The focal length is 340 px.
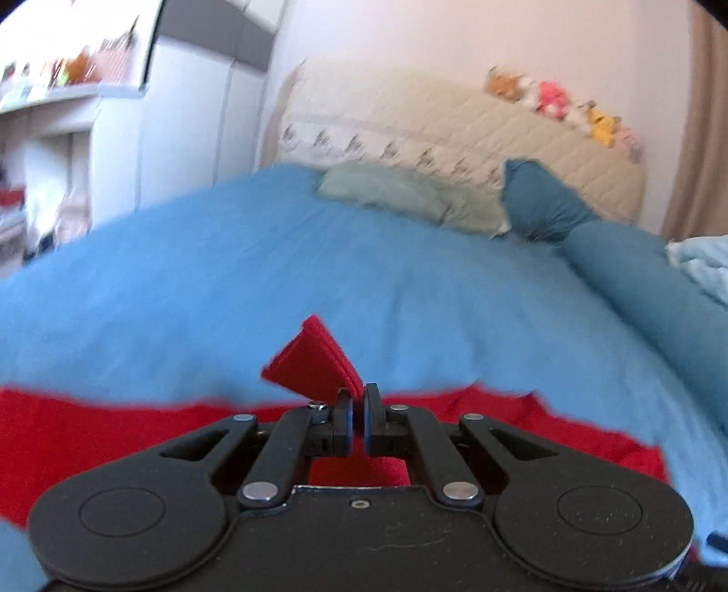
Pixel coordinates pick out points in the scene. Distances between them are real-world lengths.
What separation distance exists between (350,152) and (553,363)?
1.247 m

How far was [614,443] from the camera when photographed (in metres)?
0.293

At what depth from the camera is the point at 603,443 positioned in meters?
0.292

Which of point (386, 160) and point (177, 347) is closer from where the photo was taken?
point (177, 347)

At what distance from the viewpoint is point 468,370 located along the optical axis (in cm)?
39.0

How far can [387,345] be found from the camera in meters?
0.401

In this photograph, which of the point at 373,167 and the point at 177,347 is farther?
the point at 373,167

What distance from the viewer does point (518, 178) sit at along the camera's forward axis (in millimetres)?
1206

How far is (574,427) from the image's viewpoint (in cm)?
31.1

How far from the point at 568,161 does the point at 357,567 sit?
164.9 centimetres

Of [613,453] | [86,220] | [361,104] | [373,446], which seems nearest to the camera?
[373,446]

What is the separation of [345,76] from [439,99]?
16.98 inches

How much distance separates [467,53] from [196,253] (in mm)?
1490

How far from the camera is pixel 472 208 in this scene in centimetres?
103.5

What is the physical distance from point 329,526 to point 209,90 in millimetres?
1347

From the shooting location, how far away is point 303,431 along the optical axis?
0.288 ft

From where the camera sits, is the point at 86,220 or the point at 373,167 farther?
the point at 373,167

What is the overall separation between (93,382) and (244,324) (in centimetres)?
18.6

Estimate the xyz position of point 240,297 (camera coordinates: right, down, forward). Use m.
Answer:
(-0.159, -0.025, 0.424)

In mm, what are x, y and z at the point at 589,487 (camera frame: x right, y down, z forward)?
(49, 36, 53)

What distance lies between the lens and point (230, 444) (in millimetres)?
77

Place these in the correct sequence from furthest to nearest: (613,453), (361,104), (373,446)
(361,104)
(613,453)
(373,446)

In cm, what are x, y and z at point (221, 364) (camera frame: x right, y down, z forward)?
(-13.7, 4.7, 30.8)
